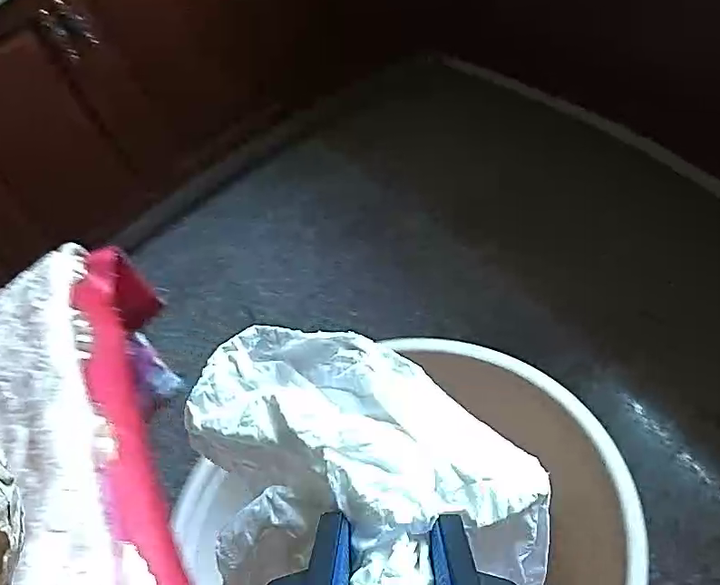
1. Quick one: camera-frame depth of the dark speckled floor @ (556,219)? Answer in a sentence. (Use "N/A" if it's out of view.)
Measured from the camera, the dark speckled floor @ (556,219) is 1031 mm away.
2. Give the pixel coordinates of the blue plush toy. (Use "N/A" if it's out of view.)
N/A
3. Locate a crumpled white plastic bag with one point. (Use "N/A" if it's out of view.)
(365,437)
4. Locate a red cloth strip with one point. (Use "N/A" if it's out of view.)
(121,383)
